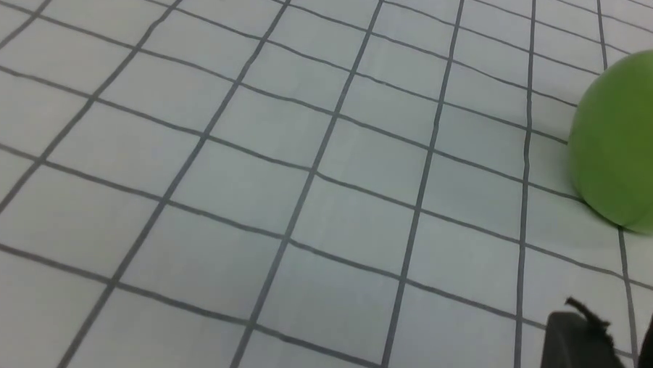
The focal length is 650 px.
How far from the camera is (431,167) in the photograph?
0.29 meters

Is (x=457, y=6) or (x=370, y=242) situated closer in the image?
(x=370, y=242)

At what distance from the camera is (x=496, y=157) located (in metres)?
0.31

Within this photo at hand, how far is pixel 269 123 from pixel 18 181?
101 mm

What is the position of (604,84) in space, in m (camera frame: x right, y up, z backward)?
(0.120, 0.043, -0.279)

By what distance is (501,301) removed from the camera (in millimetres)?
251

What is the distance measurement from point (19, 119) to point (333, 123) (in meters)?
0.13

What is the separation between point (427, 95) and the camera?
1.084 feet

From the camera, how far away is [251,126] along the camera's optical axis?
0.939 feet

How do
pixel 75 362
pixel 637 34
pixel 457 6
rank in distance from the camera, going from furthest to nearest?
pixel 637 34
pixel 457 6
pixel 75 362

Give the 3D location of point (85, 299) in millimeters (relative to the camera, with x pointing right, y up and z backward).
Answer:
(-77, -37, -216)

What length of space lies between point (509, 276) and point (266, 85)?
14.0 centimetres

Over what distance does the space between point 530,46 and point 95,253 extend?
0.28 metres

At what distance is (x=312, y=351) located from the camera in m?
0.22

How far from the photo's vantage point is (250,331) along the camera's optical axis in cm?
22.0

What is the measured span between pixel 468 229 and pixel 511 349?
5.6cm

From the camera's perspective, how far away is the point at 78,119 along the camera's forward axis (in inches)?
10.54

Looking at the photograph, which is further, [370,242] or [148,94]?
[148,94]

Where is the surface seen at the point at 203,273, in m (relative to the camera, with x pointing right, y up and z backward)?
(-0.043, -0.031, -0.231)

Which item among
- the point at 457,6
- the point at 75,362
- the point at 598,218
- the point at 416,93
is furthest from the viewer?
the point at 457,6

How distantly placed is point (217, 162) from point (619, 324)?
0.17m

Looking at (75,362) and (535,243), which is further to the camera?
(535,243)

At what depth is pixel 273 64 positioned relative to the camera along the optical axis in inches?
12.53
